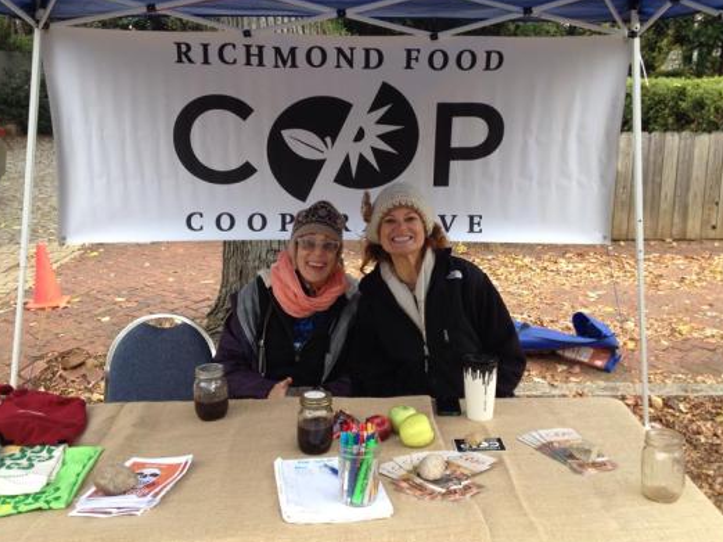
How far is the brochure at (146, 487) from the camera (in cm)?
175.2
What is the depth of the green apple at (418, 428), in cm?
205.1
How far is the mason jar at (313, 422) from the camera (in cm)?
198.2
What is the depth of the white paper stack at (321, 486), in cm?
173.3
